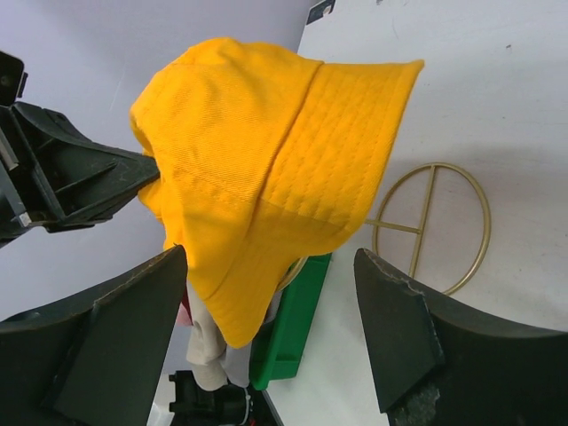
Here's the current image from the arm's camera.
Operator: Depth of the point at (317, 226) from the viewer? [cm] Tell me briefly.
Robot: Close to 16.1 centimetres.
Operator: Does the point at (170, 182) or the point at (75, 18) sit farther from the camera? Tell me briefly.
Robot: The point at (75, 18) is deeper.
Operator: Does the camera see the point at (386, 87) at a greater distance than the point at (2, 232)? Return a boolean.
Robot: false
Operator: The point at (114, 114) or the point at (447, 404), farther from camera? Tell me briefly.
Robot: The farther one is the point at (114, 114).
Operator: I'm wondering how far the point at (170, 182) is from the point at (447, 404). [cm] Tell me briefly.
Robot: 14.6 centimetres
